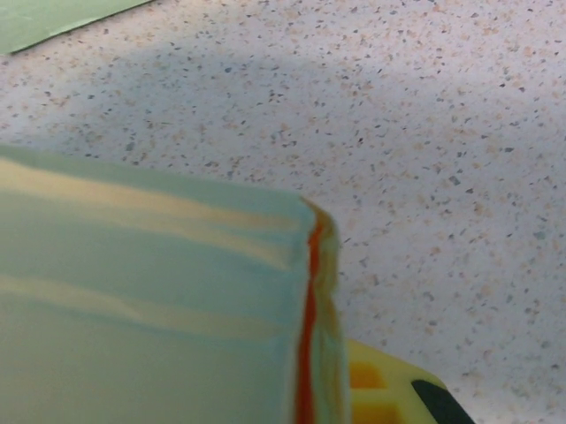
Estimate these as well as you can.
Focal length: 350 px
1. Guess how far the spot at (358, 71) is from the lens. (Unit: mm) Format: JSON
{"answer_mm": 169}
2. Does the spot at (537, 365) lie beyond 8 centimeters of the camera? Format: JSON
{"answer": true}
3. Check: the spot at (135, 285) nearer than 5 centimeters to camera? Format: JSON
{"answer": false}
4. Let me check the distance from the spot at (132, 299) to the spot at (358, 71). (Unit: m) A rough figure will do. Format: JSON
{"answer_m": 0.14}
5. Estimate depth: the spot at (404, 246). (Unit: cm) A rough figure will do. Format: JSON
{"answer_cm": 15}
